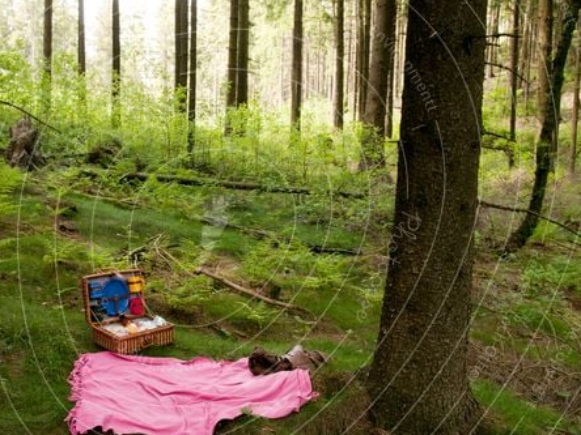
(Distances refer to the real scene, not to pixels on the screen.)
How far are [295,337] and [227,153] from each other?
8.49 m

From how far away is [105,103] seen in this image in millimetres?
14659

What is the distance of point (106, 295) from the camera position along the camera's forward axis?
671 cm

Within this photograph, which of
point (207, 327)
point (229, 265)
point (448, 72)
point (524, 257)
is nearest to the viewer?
point (448, 72)

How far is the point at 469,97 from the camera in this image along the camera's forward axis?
4460mm

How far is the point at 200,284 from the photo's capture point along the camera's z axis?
26.0 feet

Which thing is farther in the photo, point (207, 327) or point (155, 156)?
point (155, 156)

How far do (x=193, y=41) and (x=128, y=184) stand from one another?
7.51 m

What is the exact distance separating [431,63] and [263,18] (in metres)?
18.0

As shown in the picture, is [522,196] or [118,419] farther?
[522,196]

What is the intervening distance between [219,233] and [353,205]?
310 centimetres

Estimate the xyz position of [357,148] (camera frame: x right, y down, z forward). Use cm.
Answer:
(141, -148, 1328)

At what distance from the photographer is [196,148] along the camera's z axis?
52.0 feet

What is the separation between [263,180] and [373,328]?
677cm

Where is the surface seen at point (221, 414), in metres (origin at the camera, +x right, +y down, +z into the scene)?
(-0.58, 1.67, 4.82)

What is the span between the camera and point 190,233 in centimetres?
1061

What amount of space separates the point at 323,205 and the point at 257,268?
4.56 m

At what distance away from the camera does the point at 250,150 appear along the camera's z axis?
594 inches

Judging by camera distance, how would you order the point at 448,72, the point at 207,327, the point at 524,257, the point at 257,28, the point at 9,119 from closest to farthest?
1. the point at 448,72
2. the point at 207,327
3. the point at 524,257
4. the point at 9,119
5. the point at 257,28

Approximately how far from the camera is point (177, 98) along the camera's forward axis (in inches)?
563

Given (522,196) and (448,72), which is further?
(522,196)

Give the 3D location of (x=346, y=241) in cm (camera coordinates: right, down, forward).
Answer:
(101, 46, 1129)

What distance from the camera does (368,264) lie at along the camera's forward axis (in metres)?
10.0
